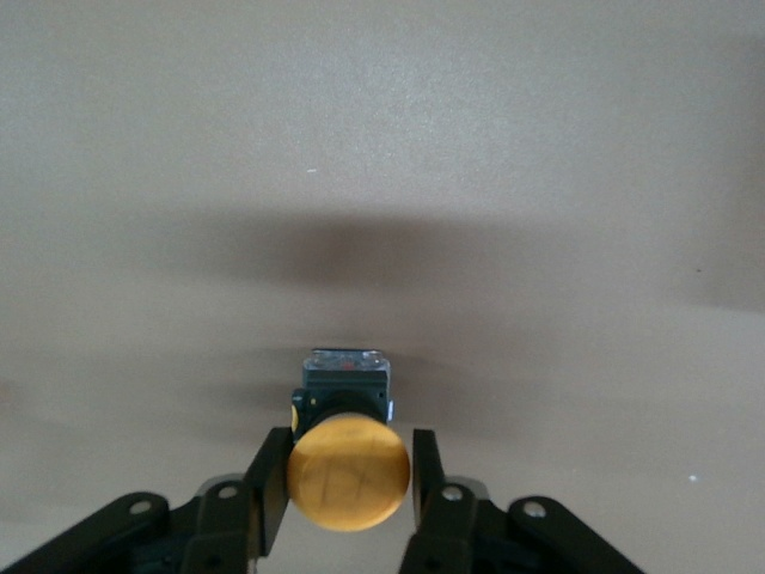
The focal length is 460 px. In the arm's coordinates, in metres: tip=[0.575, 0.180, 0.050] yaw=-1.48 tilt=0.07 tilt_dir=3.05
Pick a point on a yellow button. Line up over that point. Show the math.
Yellow button: pixel (348, 471)
Where the gripper would land: (355, 457)
Gap right in the picture ≈ 0.000 m
Gap up in the picture ≈ 0.014 m (measured parallel to the ground, though from here the point appears below the landing spot)
Picture right, in the arm's axes = (cos(yaw), sin(yaw)) = (cos(-1.48), sin(-1.48)) = (0.091, -0.996)
Picture up, in the arm's axes = (-sin(yaw), cos(yaw)) = (0.996, 0.091)
Move = gap right * picture right + gap up * picture up = 0.000 * (0.091, -0.996) + 0.014 * (0.996, 0.091) = (0.014, 0.001) m
Goal = tip + move = (0.575, 0.180) + (0.014, 0.001) = (0.589, 0.181) m
Distance to move = sqrt(0.014^2 + 0.001^2) = 0.014 m
Lined up before the move (within 0.02 m)? 0.014 < 0.02, so yes
